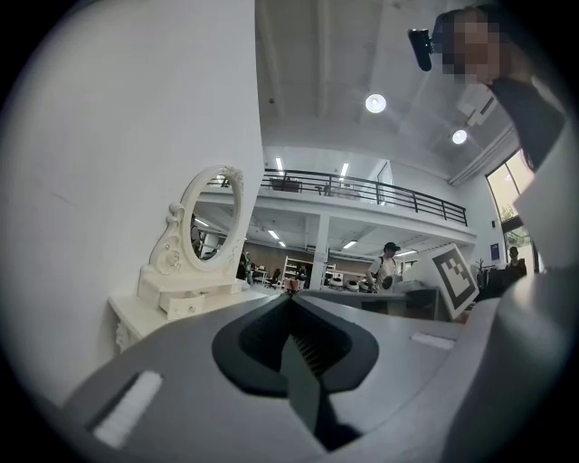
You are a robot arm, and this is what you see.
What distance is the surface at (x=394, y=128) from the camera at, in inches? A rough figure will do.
129 inches.
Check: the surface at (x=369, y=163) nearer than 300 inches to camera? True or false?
True.
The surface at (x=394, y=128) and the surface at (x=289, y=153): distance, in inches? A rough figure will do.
152 inches.
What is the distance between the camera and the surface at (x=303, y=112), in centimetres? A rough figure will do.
378 centimetres.
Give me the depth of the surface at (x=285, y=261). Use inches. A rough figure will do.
249 inches.
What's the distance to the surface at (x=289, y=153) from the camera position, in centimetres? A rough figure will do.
469 centimetres.
